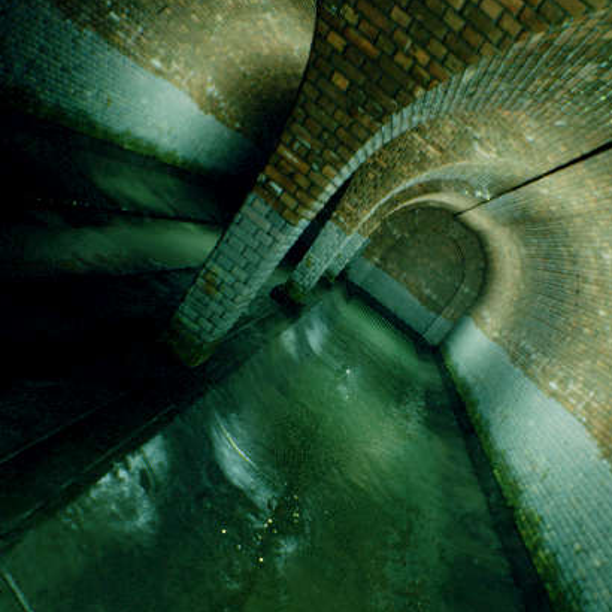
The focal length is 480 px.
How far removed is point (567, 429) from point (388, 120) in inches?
218

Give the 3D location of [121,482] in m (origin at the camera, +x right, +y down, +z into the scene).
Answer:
(-1.19, 1.17, 3.13)

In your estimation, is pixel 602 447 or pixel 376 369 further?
pixel 376 369

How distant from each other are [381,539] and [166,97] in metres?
10.1

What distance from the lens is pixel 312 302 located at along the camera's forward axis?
11.4 meters

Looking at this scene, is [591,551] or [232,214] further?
[232,214]

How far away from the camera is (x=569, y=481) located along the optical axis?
19.2 feet

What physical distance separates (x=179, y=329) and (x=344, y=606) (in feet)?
9.33

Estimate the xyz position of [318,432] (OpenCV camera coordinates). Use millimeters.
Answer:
(195, 1826, 6652)

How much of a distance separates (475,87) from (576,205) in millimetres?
3922

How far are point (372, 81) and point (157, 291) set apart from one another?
4457 millimetres

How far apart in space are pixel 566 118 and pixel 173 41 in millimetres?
8016

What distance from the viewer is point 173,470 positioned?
145 inches

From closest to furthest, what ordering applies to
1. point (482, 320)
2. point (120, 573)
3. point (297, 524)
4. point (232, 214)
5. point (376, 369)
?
point (120, 573) < point (297, 524) < point (376, 369) < point (482, 320) < point (232, 214)

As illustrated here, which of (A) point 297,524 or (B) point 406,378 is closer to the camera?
(A) point 297,524

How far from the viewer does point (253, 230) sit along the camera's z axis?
4.15 m

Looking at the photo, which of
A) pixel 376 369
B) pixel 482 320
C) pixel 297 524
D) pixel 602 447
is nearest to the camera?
pixel 297 524

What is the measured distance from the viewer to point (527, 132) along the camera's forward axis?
6.30 metres

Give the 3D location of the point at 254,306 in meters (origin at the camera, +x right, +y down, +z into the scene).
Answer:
(-0.82, 0.07, 8.14)

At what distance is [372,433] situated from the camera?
790 cm

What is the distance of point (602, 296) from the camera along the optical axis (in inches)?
293

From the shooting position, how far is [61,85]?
870 centimetres

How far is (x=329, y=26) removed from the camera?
3.64 metres
